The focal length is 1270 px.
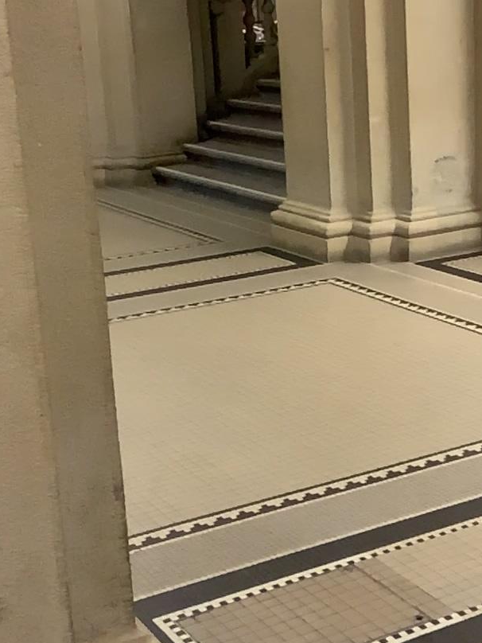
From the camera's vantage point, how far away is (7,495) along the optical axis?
94.6 inches

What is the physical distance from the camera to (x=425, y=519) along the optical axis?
3.84 meters

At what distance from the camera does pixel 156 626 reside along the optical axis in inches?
130

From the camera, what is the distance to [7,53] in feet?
7.51

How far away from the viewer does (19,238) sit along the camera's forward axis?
7.57ft

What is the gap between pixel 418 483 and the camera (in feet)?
13.5

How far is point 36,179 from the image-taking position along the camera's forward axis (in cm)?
233
